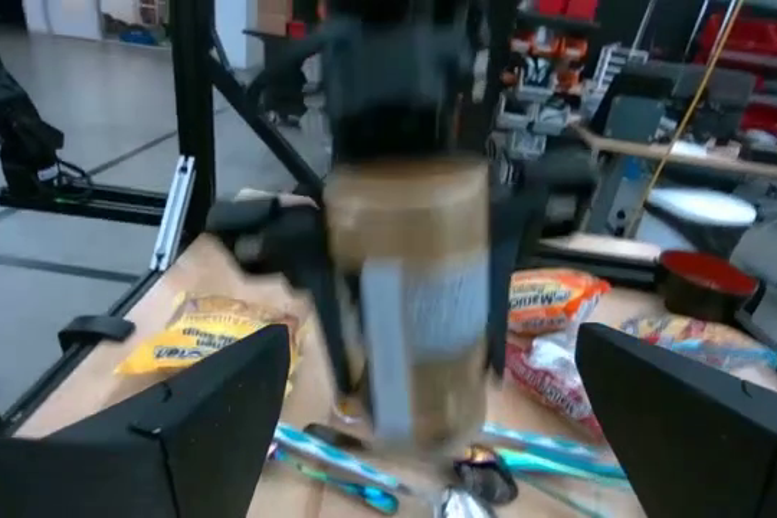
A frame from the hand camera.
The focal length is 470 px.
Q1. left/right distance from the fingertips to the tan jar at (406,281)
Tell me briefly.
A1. About 0.4cm left.

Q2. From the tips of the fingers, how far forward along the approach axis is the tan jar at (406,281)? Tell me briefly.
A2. About 5.1cm.

